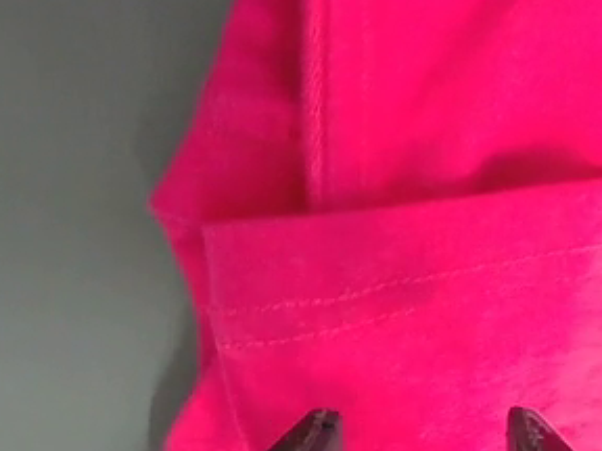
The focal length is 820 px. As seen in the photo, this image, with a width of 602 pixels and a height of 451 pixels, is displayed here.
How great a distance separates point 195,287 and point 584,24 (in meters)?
0.090

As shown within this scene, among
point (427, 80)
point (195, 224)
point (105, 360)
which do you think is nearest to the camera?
point (427, 80)

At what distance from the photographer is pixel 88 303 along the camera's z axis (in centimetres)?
17.4

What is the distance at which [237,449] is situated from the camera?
0.175 metres

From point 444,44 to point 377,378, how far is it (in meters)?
0.063

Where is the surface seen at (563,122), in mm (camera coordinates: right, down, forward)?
(45, -18, 139)

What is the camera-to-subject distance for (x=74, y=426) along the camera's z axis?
18.7cm

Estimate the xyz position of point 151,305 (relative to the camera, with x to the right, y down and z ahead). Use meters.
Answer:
(-0.031, 0.017, 0.174)

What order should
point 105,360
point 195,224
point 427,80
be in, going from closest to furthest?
point 427,80 < point 195,224 < point 105,360

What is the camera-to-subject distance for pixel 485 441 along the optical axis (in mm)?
162

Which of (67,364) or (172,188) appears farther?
(67,364)

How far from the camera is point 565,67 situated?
0.446 ft

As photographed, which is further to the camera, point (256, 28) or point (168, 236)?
point (168, 236)

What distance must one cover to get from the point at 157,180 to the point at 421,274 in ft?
0.175

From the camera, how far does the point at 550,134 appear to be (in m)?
0.140

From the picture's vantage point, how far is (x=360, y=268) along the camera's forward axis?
0.148m

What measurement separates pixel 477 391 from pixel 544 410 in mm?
16

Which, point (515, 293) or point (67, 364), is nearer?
point (515, 293)

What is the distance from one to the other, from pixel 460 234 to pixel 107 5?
0.072 meters

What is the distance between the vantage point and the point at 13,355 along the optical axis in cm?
17.9

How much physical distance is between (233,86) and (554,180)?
0.191ft

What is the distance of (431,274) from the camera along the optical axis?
0.485ft

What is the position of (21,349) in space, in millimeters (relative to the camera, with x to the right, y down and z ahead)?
(-58, 27, 178)
